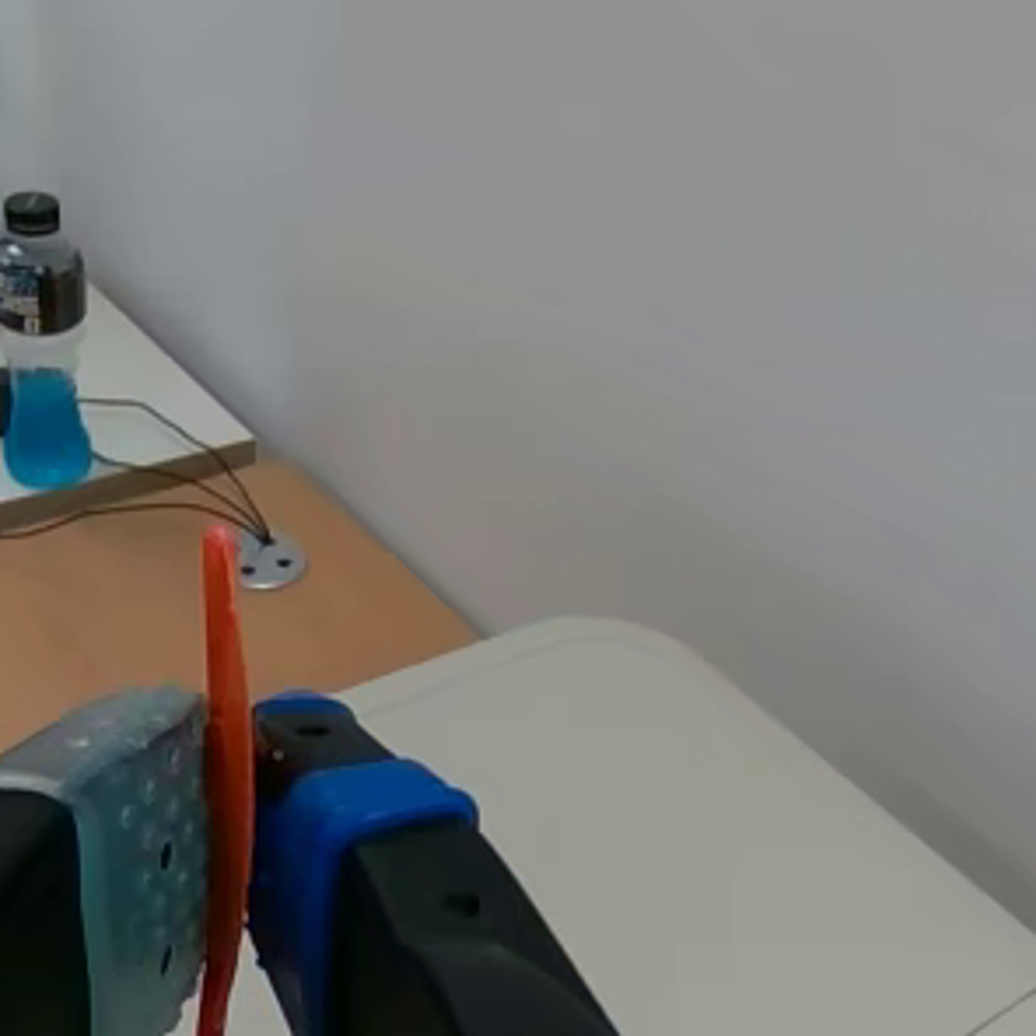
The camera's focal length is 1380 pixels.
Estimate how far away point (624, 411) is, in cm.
82.1
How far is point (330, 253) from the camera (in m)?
1.01
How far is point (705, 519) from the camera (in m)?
0.80
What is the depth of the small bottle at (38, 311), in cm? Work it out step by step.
Physical size ≈ 22.5 cm
Edges: (36, 193), (42, 487)
Size in the image = √((42 - 36)² + (487 - 193)²) = 294 px
Distance = focal length × physical size / size in the image = 1380 × 22.5 / 294 = 105.6 cm
